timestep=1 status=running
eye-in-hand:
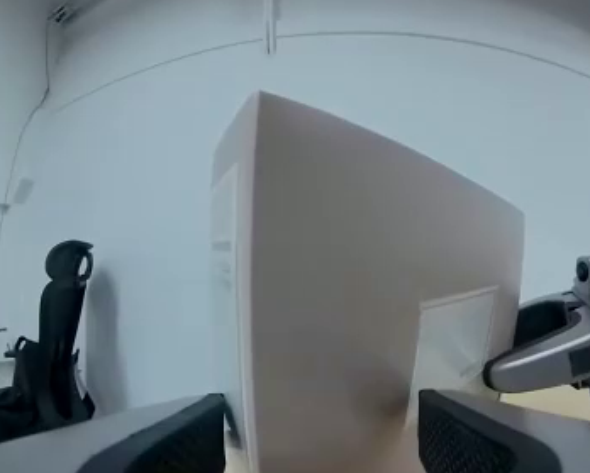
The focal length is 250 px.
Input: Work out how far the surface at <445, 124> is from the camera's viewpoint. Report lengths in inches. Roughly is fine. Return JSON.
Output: {"answer_in": 37}
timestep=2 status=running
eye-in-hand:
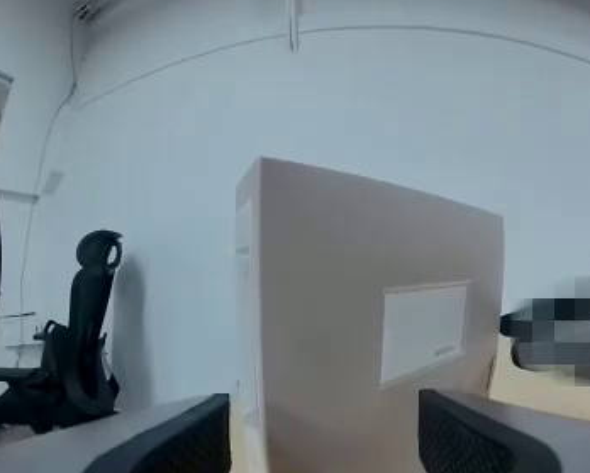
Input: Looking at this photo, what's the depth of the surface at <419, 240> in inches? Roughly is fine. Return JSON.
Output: {"answer_in": 5}
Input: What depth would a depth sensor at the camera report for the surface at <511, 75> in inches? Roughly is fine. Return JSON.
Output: {"answer_in": 33}
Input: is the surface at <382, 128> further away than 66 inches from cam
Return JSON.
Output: {"answer": false}
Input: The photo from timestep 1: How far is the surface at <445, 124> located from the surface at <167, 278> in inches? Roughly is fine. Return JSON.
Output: {"answer_in": 53}
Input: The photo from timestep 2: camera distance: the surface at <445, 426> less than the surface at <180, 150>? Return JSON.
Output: {"answer": true}
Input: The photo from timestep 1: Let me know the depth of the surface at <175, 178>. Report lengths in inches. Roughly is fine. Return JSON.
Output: {"answer_in": 43}
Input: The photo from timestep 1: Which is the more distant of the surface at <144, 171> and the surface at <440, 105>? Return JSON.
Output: {"answer": "surface at <144, 171>"}
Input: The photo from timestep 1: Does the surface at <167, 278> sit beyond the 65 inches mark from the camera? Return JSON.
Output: {"answer": false}
